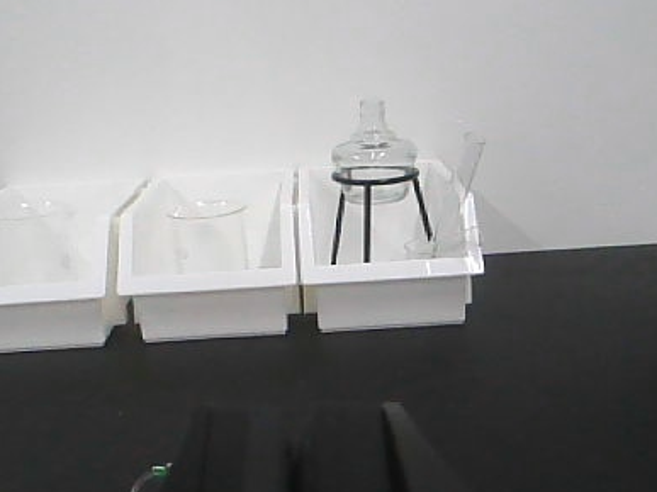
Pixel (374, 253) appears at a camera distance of 752 millimeters.
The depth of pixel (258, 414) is 597 millimeters.
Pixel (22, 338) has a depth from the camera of 722 millimeters.
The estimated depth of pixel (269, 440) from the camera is 105 millimeters.
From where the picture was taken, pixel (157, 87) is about 878 millimeters away.
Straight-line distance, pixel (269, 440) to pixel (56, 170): 850 millimeters.
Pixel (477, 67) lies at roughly 886 millimeters from the camera.
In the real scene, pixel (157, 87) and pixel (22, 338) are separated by 305 millimeters, point to point.
